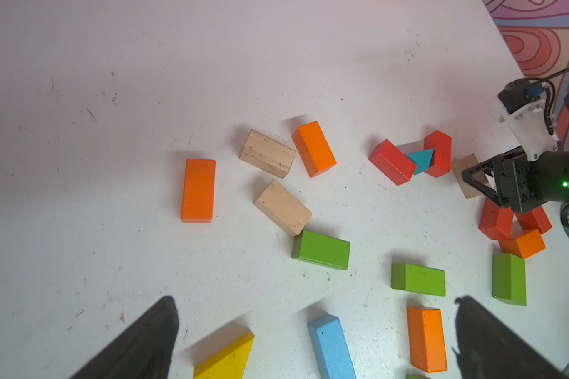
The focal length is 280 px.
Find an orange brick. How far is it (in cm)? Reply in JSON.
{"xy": [309, 138], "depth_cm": 35.8}
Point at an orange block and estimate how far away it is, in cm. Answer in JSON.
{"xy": [201, 169], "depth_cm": 29.5}
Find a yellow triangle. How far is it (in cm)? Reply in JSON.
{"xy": [220, 372], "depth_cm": 24.9}
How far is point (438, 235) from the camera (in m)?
0.406
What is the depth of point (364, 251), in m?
0.359
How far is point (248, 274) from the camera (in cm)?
30.5
